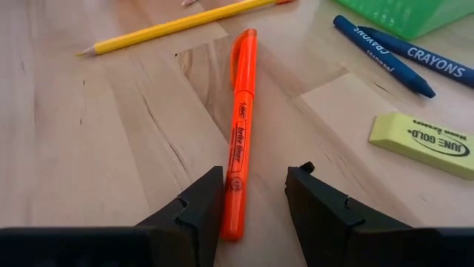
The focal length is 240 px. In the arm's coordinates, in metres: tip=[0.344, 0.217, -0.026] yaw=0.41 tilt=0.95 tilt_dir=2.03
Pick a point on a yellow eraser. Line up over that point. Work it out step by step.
Yellow eraser: at (421, 144)
Spot straight below the gripper: (260, 175)
Gap right in the picture ≈ 0.073 m
Gap up in the picture ≈ 0.011 m
Picture right, in the arm's axes = (cos(yaw), sin(yaw)) = (cos(0.41), sin(0.41)) = (0.917, 0.399)
Picture up, in the arm's axes = (-sin(yaw), cos(yaw)) = (-0.399, 0.917)
Move = gap right × picture right + gap up × picture up = 0.073 × (0.917, 0.399) + 0.011 × (-0.399, 0.917) = (0.063, 0.039) m
Goal = tip + move = (0.344, 0.217) + (0.063, 0.039) = (0.407, 0.256) m
Length of the move = √(0.063² + 0.039²) = 0.074 m
Lined up to begin with (within 0.02 m)? 0.074 ≥ 0.02, so no
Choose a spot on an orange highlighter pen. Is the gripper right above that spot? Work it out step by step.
Orange highlighter pen: at (241, 127)
Spot straight below the gripper: (260, 175)
Gap right in the picture ≈ -0.008 m
Gap up in the picture ≈ 0.020 m
Picture right, in the arm's axes = (cos(yaw), sin(yaw)) = (cos(0.41), sin(0.41)) = (0.917, 0.399)
Picture up, in the arm's axes = (-sin(yaw), cos(yaw)) = (-0.399, 0.917)
Move = gap right × picture right + gap up × picture up = -0.008 × (0.917, 0.399) + 0.020 × (-0.399, 0.917) = (-0.015, 0.015) m
Goal = tip + move = (0.344, 0.217) + (-0.015, 0.015) = (0.329, 0.232) m
Length of the move = √((-0.015)² + 0.015²) = 0.021 m
Lined up (within 0.02 m)? 0.021 ≥ 0.02, so no
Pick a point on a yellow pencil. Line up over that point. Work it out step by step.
Yellow pencil: at (170, 27)
Spot straight below the gripper: (260, 175)
Gap right in the picture ≈ -0.055 m
Gap up in the picture ≈ 0.107 m
Picture right, in the arm's axes = (cos(yaw), sin(yaw)) = (cos(0.41), sin(0.41)) = (0.917, 0.399)
Picture up, in the arm's axes = (-sin(yaw), cos(yaw)) = (-0.399, 0.917)
Move = gap right × picture right + gap up × picture up = -0.055 × (0.917, 0.399) + 0.107 × (-0.399, 0.917) = (-0.093, 0.076) m
Goal = tip + move = (0.344, 0.217) + (-0.093, 0.076) = (0.251, 0.293) m
Length of the move = √((-0.093)² + 0.076²) = 0.120 m
Lined up to begin with (within 0.02 m)? 0.120 ≥ 0.02, so no
